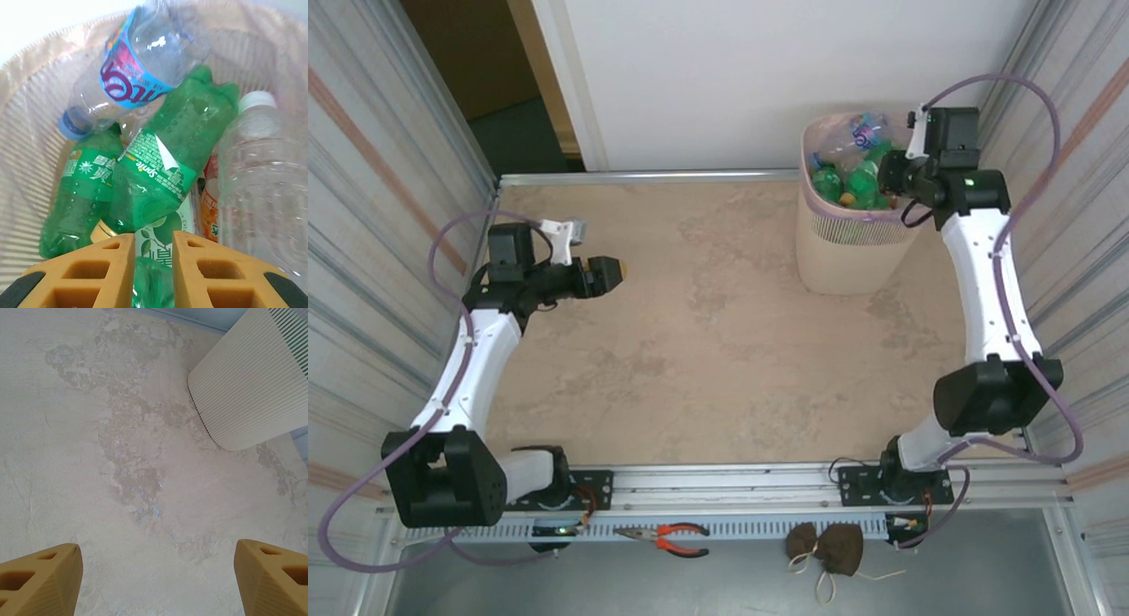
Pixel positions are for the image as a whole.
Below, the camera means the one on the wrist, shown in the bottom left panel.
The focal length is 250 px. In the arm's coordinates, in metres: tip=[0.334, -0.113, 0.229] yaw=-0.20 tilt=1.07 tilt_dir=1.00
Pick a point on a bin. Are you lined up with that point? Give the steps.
Bin: at (259, 385)
Going straight down, the gripper lands at: (37, 579)
Gap right in the image ≈ 0.248 m
Gap up in the image ≈ 0.286 m
Image right, in the arm's axes = (cos(yaw), sin(yaw)) = (cos(-0.20), sin(-0.20)) = (0.980, -0.199)
Image up, in the arm's axes = (-sin(yaw), cos(yaw)) = (0.199, 0.980)
Move = gap right × image right + gap up × image up = 0.248 × (0.980, -0.199) + 0.286 × (0.199, 0.980) = (0.300, 0.231) m
New position = tip + move = (0.334, -0.113) + (0.300, 0.231) = (0.634, 0.118) m
Distance to move = √(0.300² + 0.231²) = 0.379 m
Lined up (within 0.02 m)? 0.379 ≥ 0.02, so no
